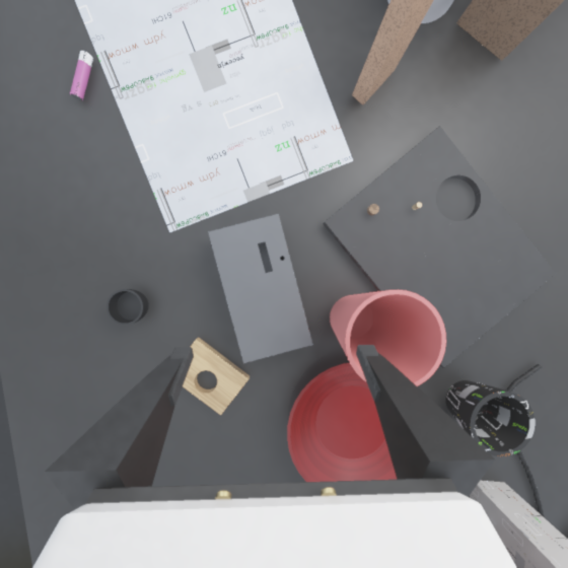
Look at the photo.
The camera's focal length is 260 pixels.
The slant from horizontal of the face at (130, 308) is 0°.
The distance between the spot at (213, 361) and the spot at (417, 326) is 197 millimetres.
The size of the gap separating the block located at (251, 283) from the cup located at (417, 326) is 23 millimetres.
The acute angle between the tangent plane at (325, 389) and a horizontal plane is 32°.
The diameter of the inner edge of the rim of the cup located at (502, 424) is 52 millimetres.
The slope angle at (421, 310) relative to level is 84°.
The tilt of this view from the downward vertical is 2°.
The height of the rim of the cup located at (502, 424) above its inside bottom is 40 millimetres.
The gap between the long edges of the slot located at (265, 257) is 8 millimetres.
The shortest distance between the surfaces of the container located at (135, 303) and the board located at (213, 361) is 57 millimetres.
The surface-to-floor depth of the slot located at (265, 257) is 13 millimetres.
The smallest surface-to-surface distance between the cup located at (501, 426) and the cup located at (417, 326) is 95 millimetres.
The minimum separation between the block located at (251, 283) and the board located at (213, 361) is 17 millimetres.
